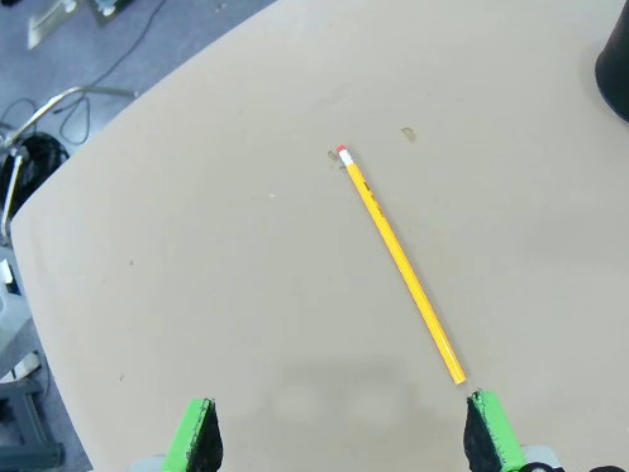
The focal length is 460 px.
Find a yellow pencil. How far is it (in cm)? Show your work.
Position in the image: (362, 187)
Endpoints: (342, 146), (462, 382)
Apparent span = sqrt((462 - 342)^2 + (382 - 146)^2) = 265 px
Real span: about 18.5 cm
Depth = focal length * real span / apparent span = 460 * 18.5 / 265 = 32.1 cm
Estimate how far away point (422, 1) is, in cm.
33.3
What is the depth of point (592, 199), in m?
0.28
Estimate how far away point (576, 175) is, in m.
0.29
